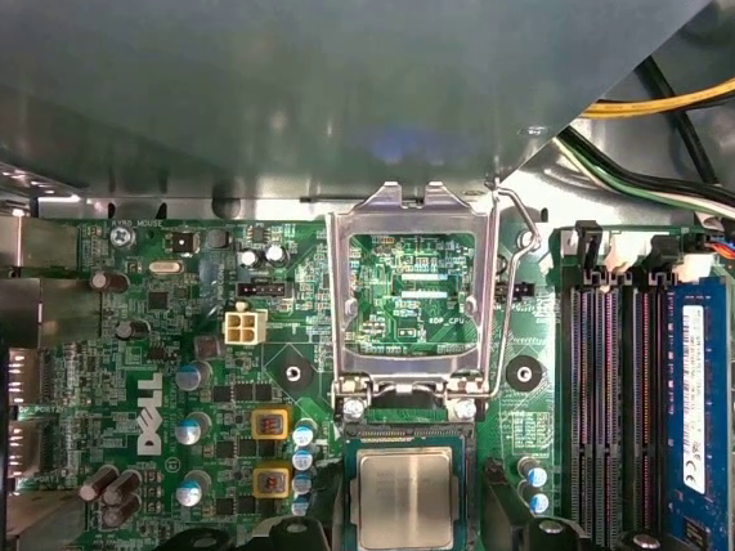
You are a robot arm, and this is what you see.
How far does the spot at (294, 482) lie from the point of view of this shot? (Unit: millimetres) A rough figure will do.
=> Around 157mm
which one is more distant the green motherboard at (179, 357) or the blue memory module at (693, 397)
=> The green motherboard
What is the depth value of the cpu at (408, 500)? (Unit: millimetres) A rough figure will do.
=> Around 155mm
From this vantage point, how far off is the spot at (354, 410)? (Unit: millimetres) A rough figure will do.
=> Around 163mm
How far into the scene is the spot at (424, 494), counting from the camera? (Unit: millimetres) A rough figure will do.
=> Around 155mm
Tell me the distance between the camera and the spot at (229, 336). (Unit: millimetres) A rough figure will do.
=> Around 155mm
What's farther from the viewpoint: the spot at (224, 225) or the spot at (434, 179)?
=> The spot at (224, 225)
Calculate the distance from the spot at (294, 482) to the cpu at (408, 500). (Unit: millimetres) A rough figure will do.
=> Around 36mm
